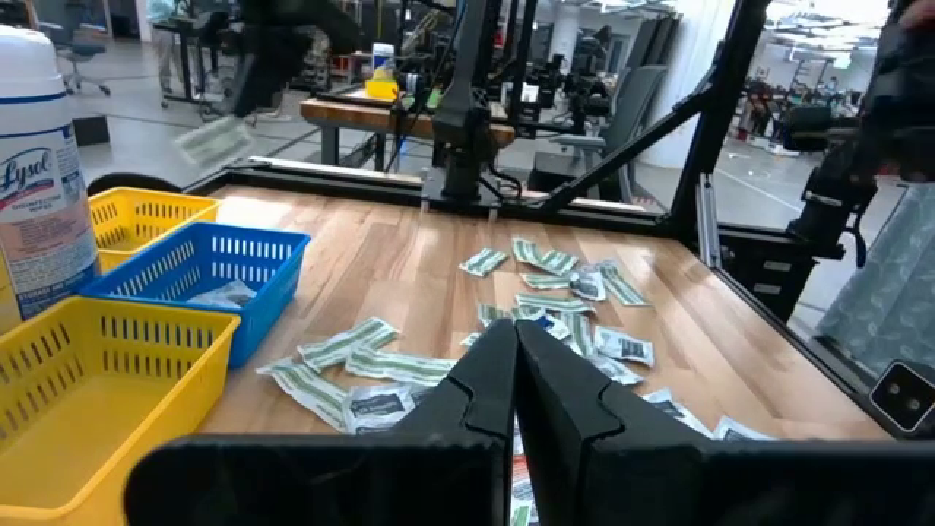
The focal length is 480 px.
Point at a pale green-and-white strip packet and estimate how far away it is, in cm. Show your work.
Pixel: (374, 333)
Endpoints: (305, 360), (391, 327)
Size in pixels = sqrt((391 - 305)**2 + (360 - 327)**2) = 92 px
Real size ~ 8.1 cm
Depth = focal length * real size / size in pixels = 480 * 8.1 / 92 = 42.3 cm
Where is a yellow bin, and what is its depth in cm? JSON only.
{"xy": [114, 364], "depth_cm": 32.0}
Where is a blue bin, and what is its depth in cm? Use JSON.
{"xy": [212, 254], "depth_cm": 45.1}
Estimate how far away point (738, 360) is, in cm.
45.5
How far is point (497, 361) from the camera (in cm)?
8.2
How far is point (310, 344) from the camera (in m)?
0.390
